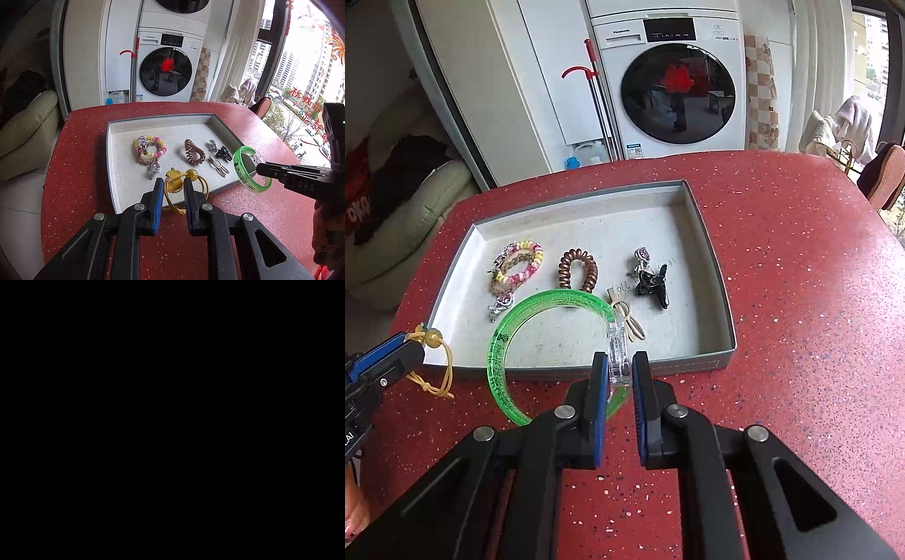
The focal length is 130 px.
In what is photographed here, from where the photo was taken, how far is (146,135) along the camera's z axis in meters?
0.295

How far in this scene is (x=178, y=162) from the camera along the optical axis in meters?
0.264

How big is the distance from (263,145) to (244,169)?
0.312 metres

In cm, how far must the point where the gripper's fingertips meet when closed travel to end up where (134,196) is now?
10.4

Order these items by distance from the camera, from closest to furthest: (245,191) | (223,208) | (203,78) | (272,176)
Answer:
(272,176)
(223,208)
(245,191)
(203,78)

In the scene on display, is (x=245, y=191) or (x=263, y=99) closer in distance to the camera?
(x=245, y=191)

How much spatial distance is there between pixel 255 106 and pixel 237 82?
1.212 feet

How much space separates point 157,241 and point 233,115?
0.487 metres

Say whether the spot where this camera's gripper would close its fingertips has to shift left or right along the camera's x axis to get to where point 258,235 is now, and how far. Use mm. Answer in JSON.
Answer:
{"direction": "right", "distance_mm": 46}

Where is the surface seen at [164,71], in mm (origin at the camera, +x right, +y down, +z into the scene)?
(-83, -690, 1074)

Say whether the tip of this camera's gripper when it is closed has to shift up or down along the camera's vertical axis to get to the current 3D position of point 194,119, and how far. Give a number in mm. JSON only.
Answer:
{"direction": "up", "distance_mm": 112}

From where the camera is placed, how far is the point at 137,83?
42.48 inches

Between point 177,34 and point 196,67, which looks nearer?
point 177,34

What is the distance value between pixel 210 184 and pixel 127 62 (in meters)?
1.158

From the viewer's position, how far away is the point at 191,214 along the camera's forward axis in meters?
0.072

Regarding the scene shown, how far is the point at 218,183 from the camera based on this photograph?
24.3 centimetres

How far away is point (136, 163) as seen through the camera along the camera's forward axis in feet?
0.809

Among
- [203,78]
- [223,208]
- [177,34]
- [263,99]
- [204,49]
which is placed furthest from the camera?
[203,78]

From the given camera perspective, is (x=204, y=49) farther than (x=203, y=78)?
No

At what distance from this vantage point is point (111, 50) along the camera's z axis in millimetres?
796

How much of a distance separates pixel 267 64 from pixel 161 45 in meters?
0.954

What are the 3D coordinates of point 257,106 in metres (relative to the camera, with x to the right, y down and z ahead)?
(0.595, -0.294, 0.777)

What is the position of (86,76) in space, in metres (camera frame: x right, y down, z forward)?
(-0.576, -0.464, 0.644)

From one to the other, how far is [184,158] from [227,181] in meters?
0.099

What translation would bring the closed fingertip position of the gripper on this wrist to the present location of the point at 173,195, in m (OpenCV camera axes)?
(0.000, 0.046, 0.081)

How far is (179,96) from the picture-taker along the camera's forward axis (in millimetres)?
1318

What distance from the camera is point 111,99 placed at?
1.025m
